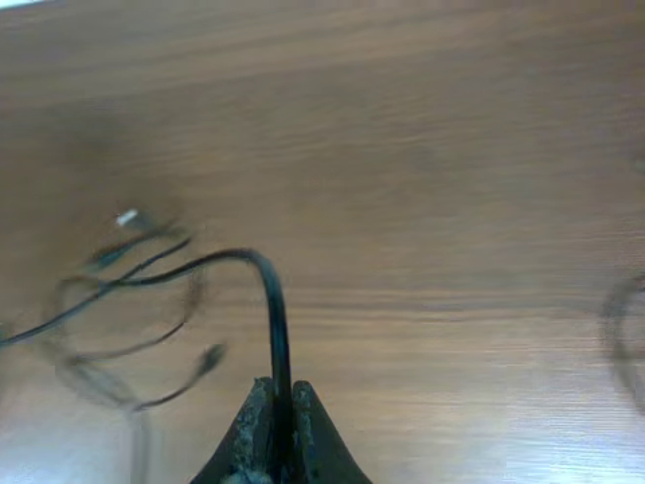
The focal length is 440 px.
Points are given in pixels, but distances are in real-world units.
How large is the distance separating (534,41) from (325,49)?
21.0cm

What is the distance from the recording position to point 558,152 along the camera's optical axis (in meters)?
0.427

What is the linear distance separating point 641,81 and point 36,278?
2.125 feet

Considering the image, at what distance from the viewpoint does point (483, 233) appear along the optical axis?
41.9 cm

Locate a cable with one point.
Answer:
[273,316]

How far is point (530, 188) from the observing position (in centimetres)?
42.3

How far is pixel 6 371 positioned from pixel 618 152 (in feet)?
2.143

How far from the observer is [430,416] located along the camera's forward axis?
393 millimetres

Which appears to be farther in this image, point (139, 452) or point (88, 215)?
point (88, 215)

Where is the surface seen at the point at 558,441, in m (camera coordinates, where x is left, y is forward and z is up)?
(-0.196, 0.379, -0.167)

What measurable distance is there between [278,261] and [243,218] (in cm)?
5.9

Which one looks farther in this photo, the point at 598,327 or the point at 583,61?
the point at 583,61

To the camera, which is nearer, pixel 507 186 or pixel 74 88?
pixel 507 186

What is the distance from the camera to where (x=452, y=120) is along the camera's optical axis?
445mm

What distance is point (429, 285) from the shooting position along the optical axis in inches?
16.34

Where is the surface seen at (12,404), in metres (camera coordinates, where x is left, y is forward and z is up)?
(0.328, 0.434, -0.172)

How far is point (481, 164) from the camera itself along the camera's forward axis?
0.433 metres

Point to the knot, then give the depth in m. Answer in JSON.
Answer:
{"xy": [112, 285], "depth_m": 0.448}

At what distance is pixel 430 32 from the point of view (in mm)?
466
